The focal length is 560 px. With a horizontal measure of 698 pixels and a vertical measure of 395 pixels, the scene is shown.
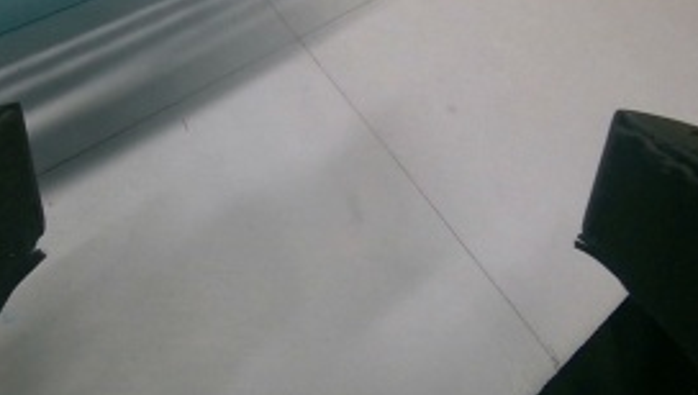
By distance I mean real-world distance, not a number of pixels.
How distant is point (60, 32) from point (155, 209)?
0.05 metres

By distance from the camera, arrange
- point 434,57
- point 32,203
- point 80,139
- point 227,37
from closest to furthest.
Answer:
point 32,203, point 80,139, point 227,37, point 434,57

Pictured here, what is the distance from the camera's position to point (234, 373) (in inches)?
4.69

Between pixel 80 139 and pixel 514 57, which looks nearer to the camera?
pixel 80 139

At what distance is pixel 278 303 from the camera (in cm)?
12.8

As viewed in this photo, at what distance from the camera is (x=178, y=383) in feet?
0.38

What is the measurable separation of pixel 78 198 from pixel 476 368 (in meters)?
0.10

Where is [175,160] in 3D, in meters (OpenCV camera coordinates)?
(-0.042, -0.009, 0.131)

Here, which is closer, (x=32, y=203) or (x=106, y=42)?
(x=32, y=203)

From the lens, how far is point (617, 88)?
18.9cm

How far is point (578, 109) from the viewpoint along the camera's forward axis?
18.1 centimetres

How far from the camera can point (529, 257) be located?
0.15m

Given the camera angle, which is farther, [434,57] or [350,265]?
[434,57]

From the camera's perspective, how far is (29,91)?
4.87 inches

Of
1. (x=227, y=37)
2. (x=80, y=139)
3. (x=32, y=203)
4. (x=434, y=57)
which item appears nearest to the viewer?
(x=32, y=203)

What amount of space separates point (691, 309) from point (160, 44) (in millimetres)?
124

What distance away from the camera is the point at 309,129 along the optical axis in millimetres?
146

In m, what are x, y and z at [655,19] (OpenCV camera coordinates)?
(0.106, -0.063, 0.208)

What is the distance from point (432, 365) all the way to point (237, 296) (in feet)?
0.16

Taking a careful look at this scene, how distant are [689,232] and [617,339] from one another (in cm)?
9.0

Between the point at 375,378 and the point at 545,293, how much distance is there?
0.174 feet

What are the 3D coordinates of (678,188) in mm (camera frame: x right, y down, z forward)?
(41, -1, 75)

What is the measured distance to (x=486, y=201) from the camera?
15.7cm
